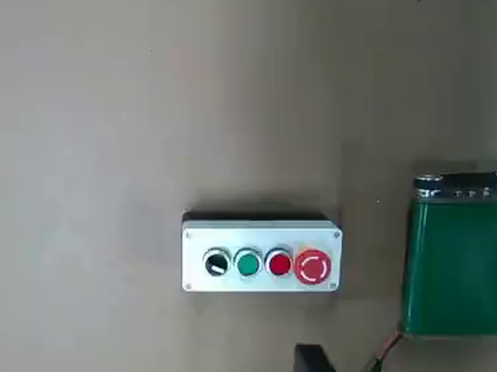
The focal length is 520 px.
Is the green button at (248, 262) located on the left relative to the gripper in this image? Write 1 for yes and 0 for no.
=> 0
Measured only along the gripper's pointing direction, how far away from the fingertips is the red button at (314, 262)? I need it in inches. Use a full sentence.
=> Counting only the direction the gripper points, the red button at (314, 262) is ahead of the jaw tips by 15.0 in.
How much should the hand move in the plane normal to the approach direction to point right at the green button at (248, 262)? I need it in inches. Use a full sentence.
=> Aligning the claw with the green button at (248, 262) in the gripper frame takes 3.2 in to the right and 3.2 in down.
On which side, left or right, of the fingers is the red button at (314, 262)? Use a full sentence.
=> To grasp the red button at (314, 262), the jaws have to slide right.
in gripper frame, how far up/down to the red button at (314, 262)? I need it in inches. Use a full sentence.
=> The up/down move of the end effector in its own frame that lines it up with the red button at (314, 262) is 3.2 in down.
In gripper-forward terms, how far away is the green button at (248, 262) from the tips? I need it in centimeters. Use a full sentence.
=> Measured along the approach axis, the fingertips are short of the green button at (248, 262) by 38.7 cm.
